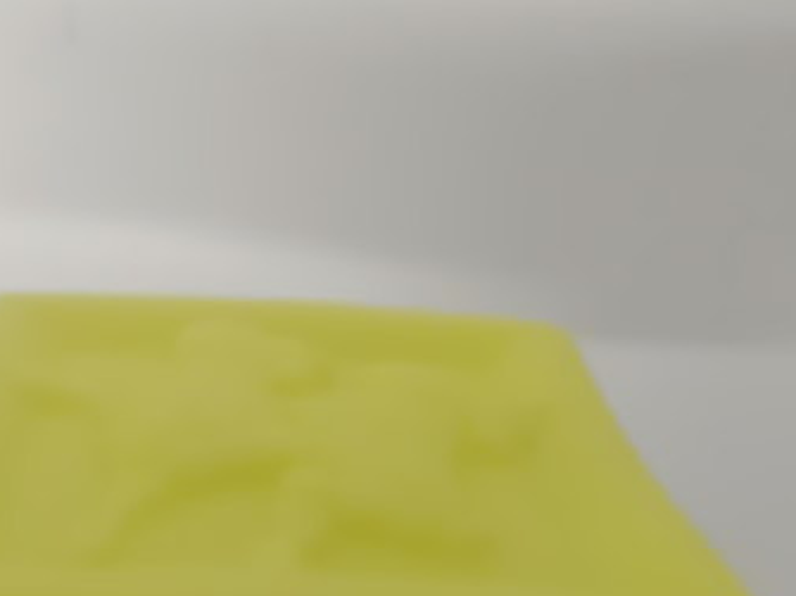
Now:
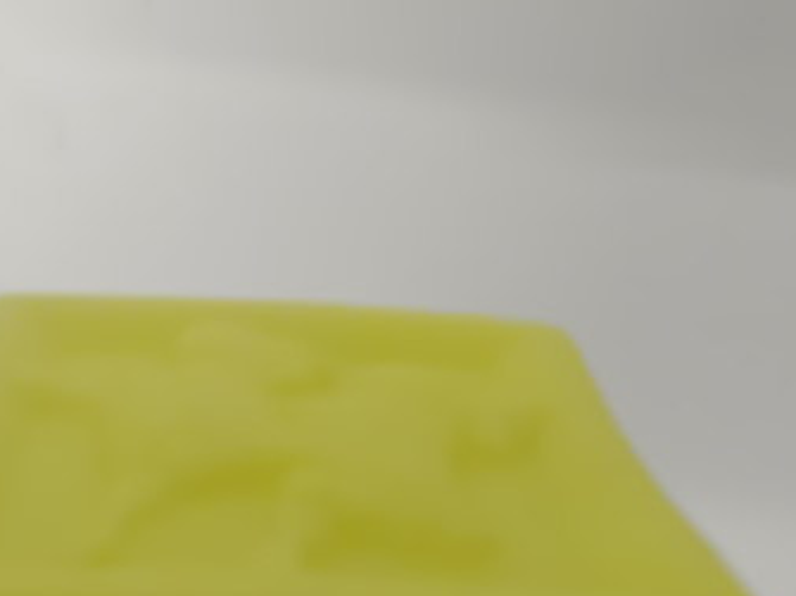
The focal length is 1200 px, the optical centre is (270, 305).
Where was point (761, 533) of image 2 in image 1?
out of view
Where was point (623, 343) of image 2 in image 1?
[786, 529]
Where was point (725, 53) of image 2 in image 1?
out of view
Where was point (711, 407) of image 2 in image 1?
out of view
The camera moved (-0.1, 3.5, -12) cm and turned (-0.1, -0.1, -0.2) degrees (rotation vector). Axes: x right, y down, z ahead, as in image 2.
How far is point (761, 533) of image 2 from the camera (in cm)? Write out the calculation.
In image 1: out of view, so can't triangulate
Depth ≈ 38.9 cm
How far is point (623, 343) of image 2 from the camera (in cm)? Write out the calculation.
In image 1: (786, 529)
Lens distortion: small
With the camera's turn undone = (786, 529) rotated by (0.1, 0.1, 0.2) degrees = (788, 529)
Parallax in y = 529 - 343 = 186 px
Pixels from centre = 529 - 305 = 224 px
Depth = (focal length * move down - pixels from centre * move ahead) / parallax = (1200 * 3.5 - 224 * (-12)) / 186 = (4200 - (-2688)) / 186 = 6888 / 186 = 37.0 cm
